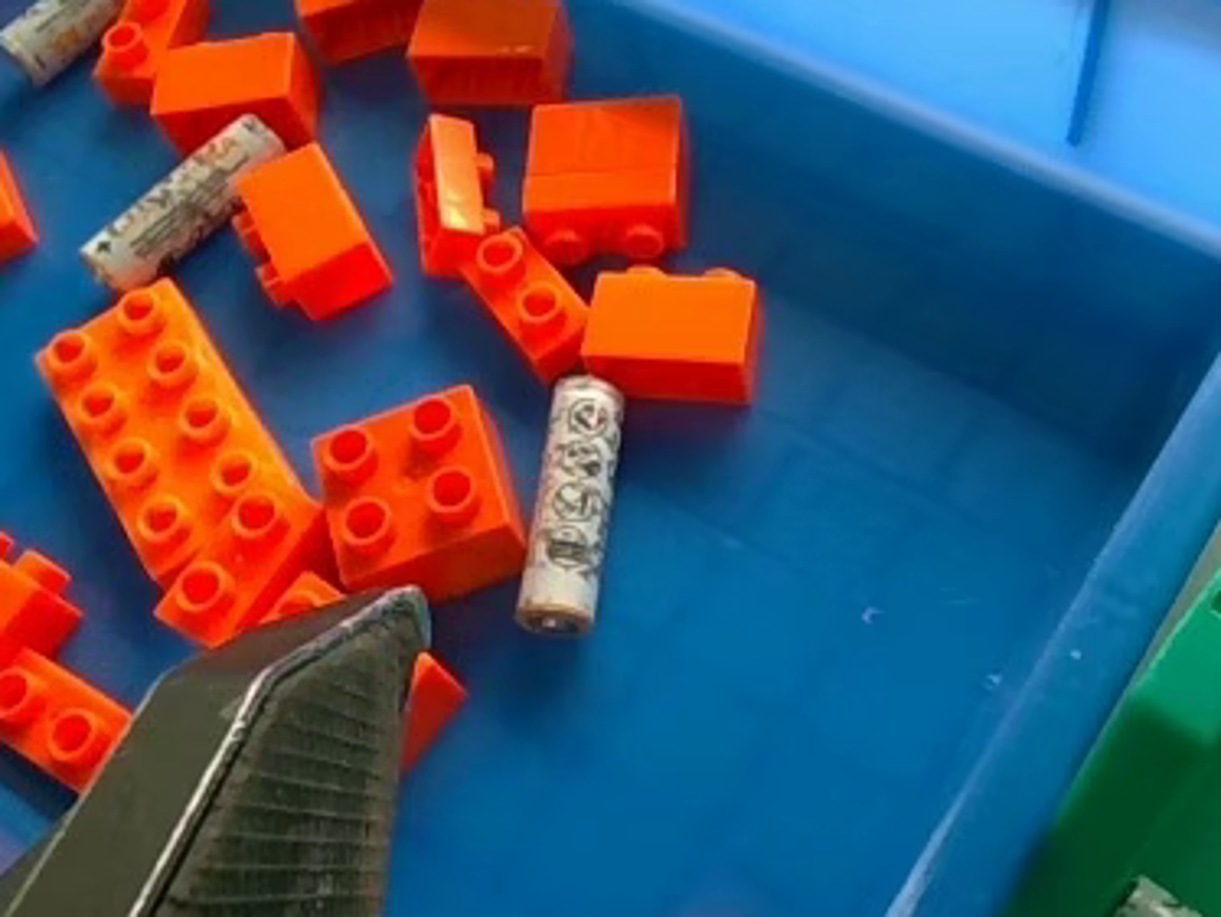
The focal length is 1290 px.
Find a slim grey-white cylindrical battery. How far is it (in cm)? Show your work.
Position in the image: (576, 487)
Endpoints: (553, 631), (591, 379)
Apparent span = sqrt((591 - 553)^2 + (631 - 379)^2) = 255 px
True span ≈ 4.6 cm
Depth = focal length * true span / apparent span = 1290 * 4.6 / 255 = 23.3 cm
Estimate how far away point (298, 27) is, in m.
0.292
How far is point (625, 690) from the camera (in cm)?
21.5
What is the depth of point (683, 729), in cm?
21.1
